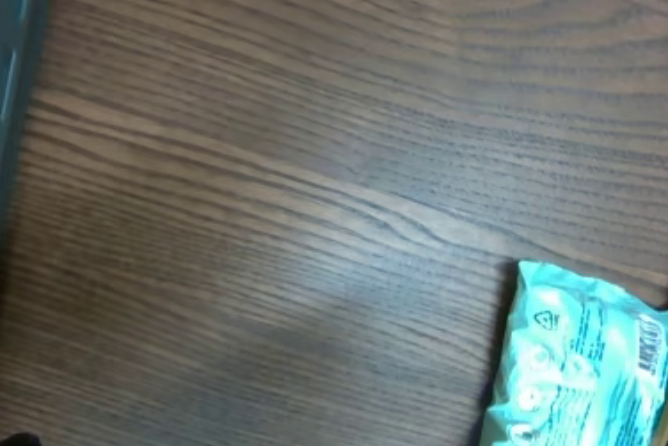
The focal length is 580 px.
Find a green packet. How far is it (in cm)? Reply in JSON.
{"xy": [592, 345], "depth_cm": 25.0}
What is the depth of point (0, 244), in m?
0.251
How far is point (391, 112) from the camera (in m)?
0.266
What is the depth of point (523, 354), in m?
0.253
